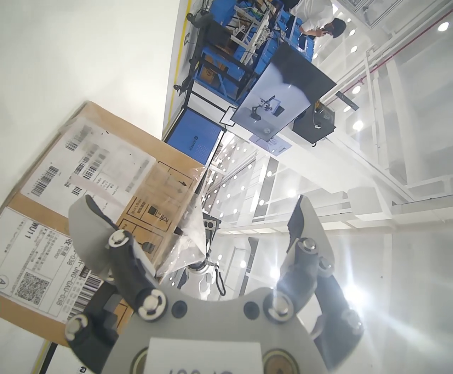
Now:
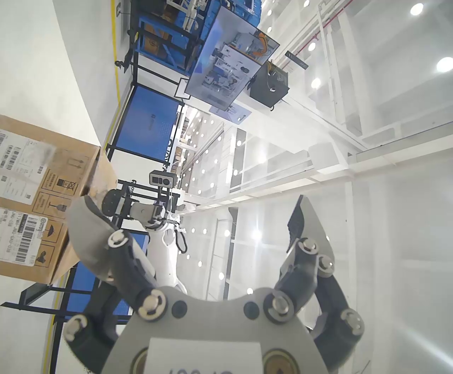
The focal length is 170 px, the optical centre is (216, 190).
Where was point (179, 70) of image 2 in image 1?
[229, 99]
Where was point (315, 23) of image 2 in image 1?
[361, 68]
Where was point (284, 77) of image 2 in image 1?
[331, 116]
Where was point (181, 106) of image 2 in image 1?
[223, 132]
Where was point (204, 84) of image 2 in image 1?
[250, 115]
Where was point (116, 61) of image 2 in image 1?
[175, 85]
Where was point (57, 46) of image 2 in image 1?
[164, 42]
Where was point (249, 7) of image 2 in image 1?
[302, 48]
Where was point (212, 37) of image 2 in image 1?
[267, 72]
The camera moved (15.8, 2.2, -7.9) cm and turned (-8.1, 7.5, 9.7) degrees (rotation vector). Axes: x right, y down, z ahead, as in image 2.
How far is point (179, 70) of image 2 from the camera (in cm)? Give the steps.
Same point in image 1: (229, 99)
Lens distortion: small
Corrected for the turn = (229, 99) rotated by (8.1, -7.5, -9.7) degrees = (188, 66)
Shift in x = 188 - 179 = 9 px, too small to triangulate
Depth by eye ≈ 303.3 cm
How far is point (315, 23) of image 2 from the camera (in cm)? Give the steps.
Same point in image 1: (361, 68)
Lens distortion: too large to triangulate
Depth by eye ≈ 491.0 cm
